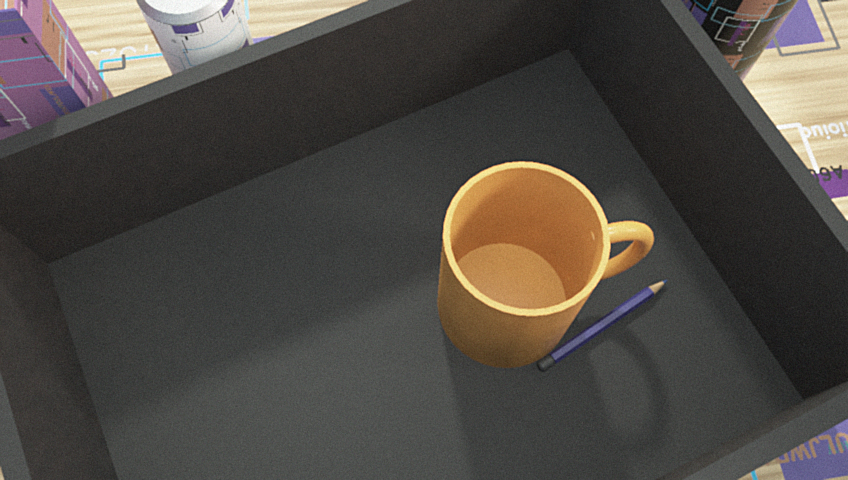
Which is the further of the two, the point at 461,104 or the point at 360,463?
the point at 461,104

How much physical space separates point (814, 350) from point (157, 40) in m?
0.404

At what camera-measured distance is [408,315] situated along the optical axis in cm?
48.3

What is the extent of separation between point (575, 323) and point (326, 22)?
0.759 ft

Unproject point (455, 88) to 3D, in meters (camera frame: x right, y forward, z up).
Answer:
(0.022, 0.536, 0.104)

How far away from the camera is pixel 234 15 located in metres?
0.431

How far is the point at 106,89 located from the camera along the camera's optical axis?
47.8 cm

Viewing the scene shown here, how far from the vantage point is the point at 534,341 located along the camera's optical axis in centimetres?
41.9

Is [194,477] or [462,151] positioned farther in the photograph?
[462,151]

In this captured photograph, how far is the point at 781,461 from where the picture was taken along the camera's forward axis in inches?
17.93

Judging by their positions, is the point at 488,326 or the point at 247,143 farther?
the point at 247,143

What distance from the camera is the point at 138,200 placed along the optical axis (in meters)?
0.478

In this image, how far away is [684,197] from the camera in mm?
497

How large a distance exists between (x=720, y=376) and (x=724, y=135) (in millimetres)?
146

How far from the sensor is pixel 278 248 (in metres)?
0.499

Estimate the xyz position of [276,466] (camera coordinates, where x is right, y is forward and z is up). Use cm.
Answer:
(-8.4, 44.8, -13.0)

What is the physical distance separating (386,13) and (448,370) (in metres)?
0.210
